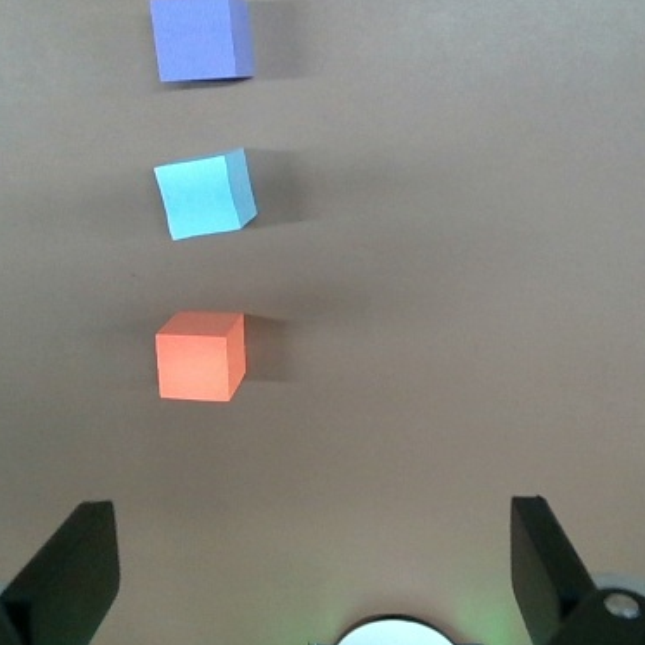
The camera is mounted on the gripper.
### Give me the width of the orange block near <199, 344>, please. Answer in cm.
7.4 centimeters.

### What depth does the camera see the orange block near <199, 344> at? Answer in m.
0.570 meters.

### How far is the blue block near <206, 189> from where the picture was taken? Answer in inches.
20.1 inches.

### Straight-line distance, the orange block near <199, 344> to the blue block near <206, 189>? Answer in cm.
14.1 centimeters.

